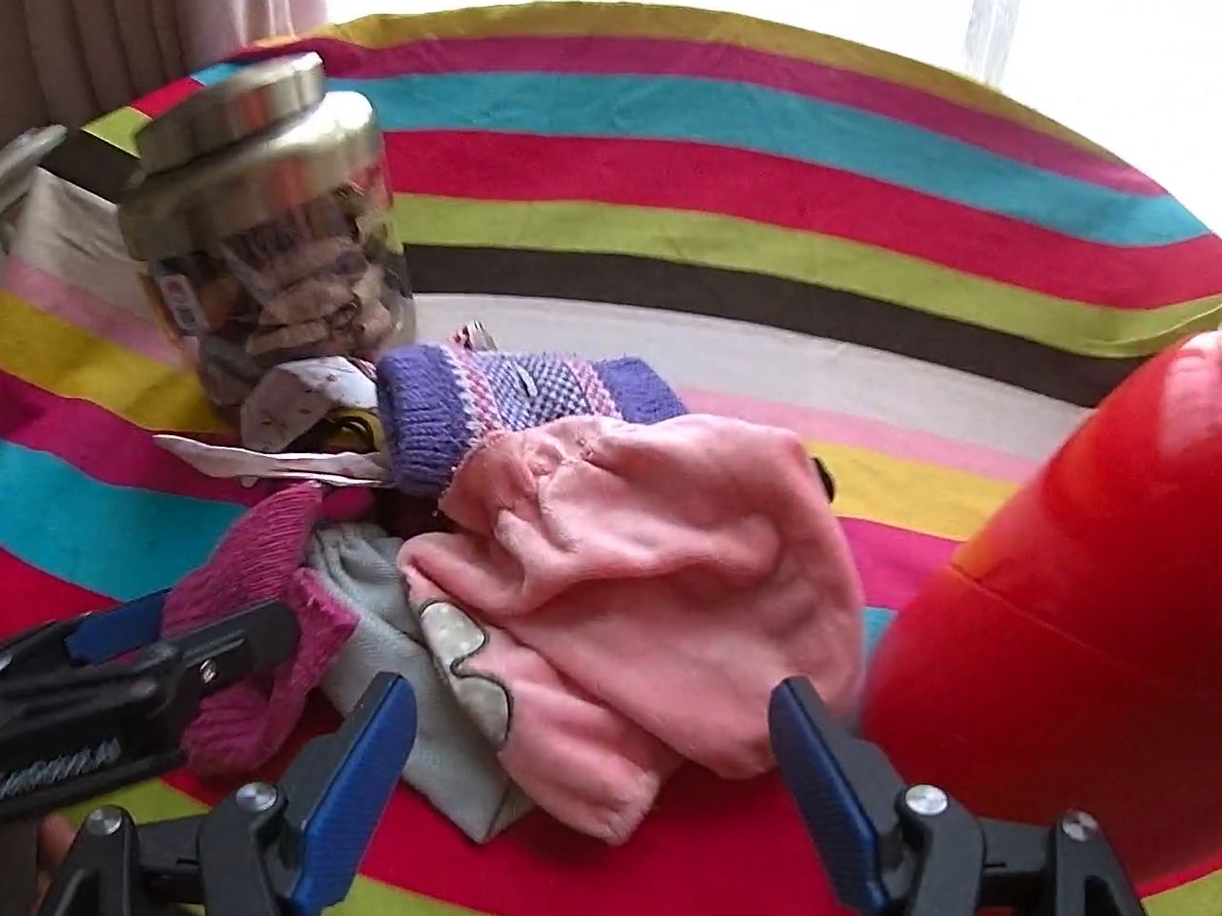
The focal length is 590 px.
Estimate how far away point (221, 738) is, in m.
0.158
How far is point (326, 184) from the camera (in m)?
0.194
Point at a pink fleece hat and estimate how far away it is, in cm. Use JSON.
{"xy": [641, 580], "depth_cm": 17.1}
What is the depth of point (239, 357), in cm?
22.9
